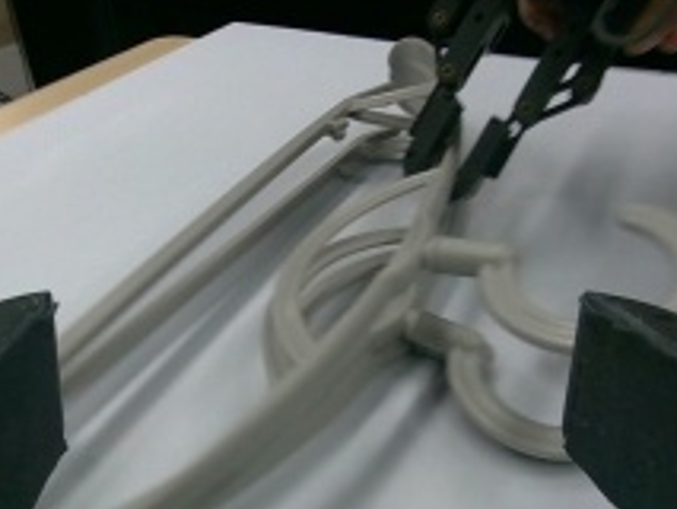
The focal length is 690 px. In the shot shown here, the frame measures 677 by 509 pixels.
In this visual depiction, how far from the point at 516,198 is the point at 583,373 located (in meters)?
0.293

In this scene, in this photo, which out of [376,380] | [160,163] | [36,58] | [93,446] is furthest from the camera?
[36,58]

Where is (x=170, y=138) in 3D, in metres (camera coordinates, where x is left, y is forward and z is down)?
(0.115, 0.460, -0.078)

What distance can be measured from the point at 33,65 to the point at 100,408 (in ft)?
4.613

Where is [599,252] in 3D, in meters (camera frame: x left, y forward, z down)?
(-0.121, 0.341, 0.000)

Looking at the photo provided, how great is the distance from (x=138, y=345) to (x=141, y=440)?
0.054m

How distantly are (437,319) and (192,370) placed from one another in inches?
3.92

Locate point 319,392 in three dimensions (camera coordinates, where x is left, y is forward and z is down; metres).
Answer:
(0.007, 0.242, 0.049)

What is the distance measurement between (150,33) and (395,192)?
1.223 metres

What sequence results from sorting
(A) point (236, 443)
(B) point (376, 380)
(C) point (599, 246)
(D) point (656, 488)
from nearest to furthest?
(D) point (656, 488) → (A) point (236, 443) → (B) point (376, 380) → (C) point (599, 246)

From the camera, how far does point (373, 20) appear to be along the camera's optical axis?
108.1 cm

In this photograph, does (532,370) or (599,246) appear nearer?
(532,370)

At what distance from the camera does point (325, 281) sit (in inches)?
11.65

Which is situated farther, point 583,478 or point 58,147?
point 58,147

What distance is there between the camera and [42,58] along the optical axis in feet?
4.742

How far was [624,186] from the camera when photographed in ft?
1.292

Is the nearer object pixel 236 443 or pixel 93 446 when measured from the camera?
pixel 236 443

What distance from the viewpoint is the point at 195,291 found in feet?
1.030

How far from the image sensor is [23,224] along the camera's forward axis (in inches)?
14.62

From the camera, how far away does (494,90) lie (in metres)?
0.508

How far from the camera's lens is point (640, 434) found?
90 millimetres

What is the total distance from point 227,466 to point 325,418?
0.044m

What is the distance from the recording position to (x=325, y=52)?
58.7cm
